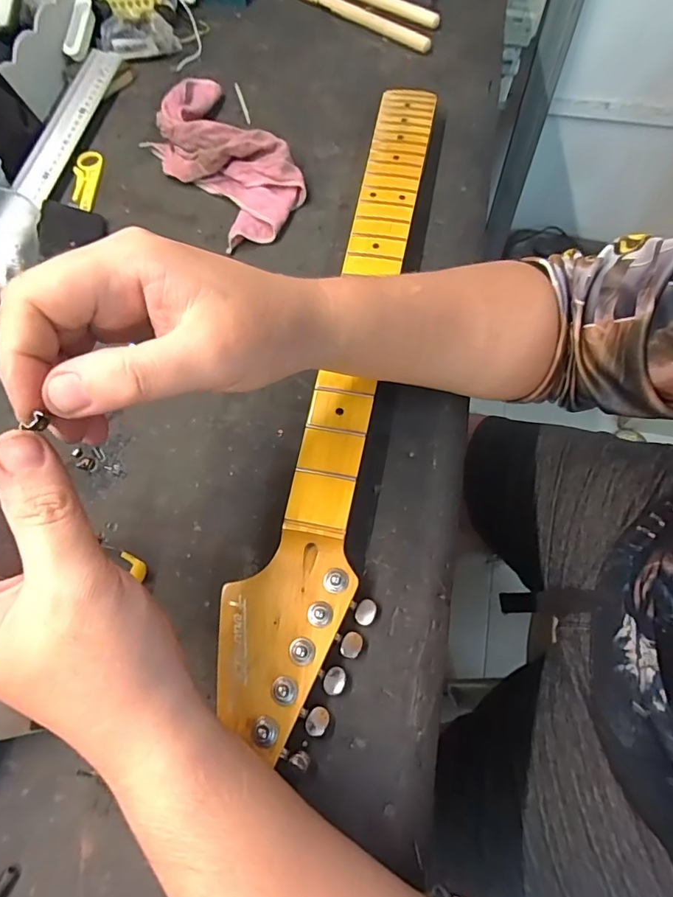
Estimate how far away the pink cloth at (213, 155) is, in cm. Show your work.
Endpoints: (169, 89), (282, 229)
True span ≈ 17.9 cm
Apparent span = √((282 - 169)² + (229 - 89)²) = 180 px
Focal length ≈ 480 px
Depth = focal length · true span / apparent span = 480 · 17.9 / 180 = 47.7 cm
